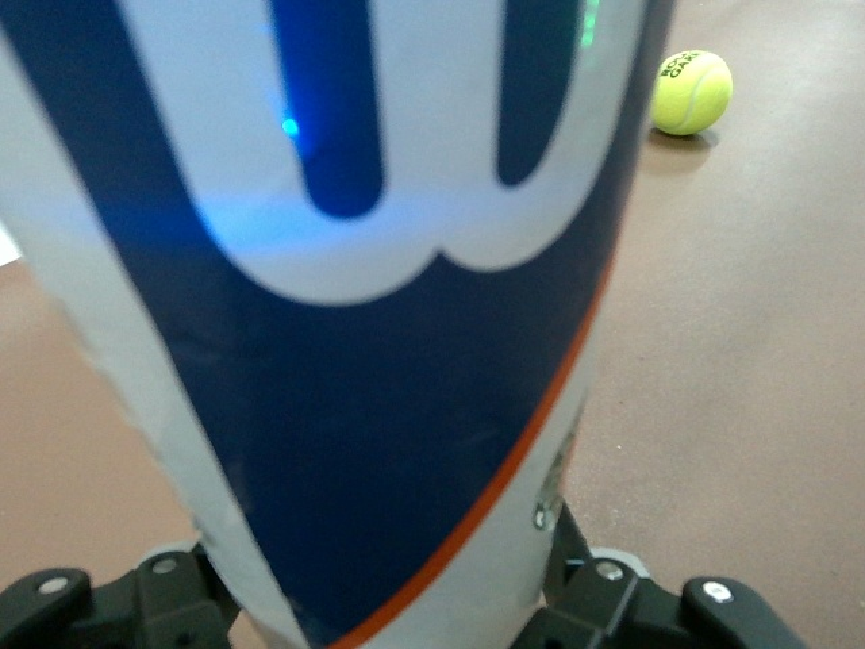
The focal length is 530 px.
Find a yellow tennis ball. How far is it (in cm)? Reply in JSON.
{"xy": [695, 80], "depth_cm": 42.0}
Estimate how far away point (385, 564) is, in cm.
8.6
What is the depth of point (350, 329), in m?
0.065
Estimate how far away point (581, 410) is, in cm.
22.9
